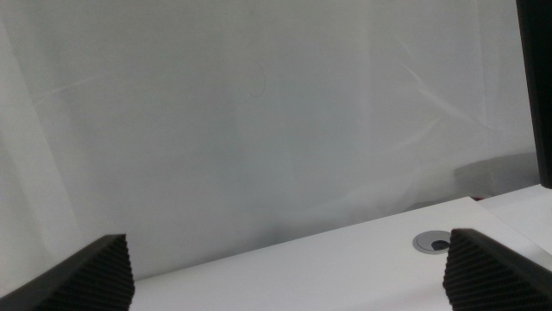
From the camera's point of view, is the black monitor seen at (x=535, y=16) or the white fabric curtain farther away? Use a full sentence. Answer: Of the white fabric curtain and the black monitor seen at (x=535, y=16), the more remote from the camera is the white fabric curtain.
